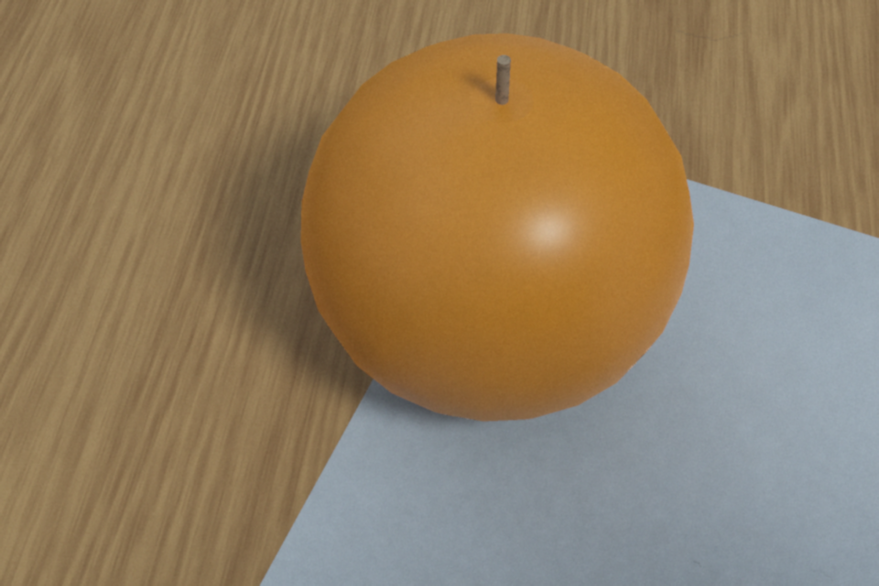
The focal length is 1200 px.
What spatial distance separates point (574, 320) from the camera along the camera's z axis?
223 millimetres

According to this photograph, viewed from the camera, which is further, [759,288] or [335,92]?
[335,92]

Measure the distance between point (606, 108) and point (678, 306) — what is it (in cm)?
7.7

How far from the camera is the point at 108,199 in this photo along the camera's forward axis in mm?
313

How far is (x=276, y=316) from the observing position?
0.291 meters

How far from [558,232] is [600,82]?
0.119 feet

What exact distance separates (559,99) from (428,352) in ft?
0.178

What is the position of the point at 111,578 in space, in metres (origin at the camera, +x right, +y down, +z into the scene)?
(-0.069, 0.060, 0.251)

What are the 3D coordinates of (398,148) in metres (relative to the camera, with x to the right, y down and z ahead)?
(-0.008, -0.027, 0.225)

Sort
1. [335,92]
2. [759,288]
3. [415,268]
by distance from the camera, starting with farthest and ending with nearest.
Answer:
1. [335,92]
2. [759,288]
3. [415,268]

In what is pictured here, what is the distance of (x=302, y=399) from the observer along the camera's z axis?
0.908ft

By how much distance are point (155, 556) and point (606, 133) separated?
129 mm

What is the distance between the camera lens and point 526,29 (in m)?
0.351

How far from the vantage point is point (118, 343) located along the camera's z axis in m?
0.286

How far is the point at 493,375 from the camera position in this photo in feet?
0.748

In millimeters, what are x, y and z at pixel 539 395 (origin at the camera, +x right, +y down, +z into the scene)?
(20, 20, 234)

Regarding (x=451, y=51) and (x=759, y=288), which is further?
(x=759, y=288)

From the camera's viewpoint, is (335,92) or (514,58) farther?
(335,92)

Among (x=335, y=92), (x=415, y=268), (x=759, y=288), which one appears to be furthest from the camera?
(x=335, y=92)

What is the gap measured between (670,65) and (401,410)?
13.6 centimetres

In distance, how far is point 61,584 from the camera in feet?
0.822

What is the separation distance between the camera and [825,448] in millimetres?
268
